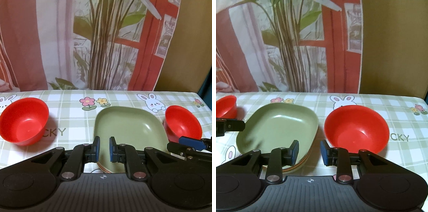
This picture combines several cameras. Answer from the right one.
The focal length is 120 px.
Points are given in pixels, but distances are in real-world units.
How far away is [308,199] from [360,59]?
37.2 cm

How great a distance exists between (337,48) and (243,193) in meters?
0.373

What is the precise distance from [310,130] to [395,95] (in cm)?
39.3

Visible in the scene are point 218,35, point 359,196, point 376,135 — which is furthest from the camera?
point 218,35

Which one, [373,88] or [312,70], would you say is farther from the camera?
[373,88]

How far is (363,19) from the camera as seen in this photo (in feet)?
0.954

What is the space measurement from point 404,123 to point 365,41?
0.899ft

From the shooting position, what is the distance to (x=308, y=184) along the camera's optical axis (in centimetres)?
4.8

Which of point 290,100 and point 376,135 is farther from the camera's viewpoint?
point 290,100

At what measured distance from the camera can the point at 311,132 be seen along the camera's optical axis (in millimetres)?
243

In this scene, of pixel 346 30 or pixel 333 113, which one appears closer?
pixel 333 113

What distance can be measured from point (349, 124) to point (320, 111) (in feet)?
0.296

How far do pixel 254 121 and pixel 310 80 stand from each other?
0.797ft

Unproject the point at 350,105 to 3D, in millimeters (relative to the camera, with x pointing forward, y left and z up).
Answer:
(248, -59, 1)

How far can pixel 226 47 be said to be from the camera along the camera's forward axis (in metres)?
0.307

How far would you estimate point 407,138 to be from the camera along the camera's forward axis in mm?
232

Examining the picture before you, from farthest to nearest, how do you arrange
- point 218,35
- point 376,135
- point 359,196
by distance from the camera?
point 218,35, point 376,135, point 359,196

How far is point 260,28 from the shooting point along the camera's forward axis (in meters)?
0.285

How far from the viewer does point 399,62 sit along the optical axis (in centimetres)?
35.3

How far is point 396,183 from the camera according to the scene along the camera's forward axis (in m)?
0.044

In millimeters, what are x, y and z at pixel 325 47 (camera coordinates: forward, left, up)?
(332, -14, 174)

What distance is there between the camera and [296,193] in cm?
4.2

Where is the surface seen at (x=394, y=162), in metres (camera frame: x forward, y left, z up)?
(0.195, -0.153, -0.111)
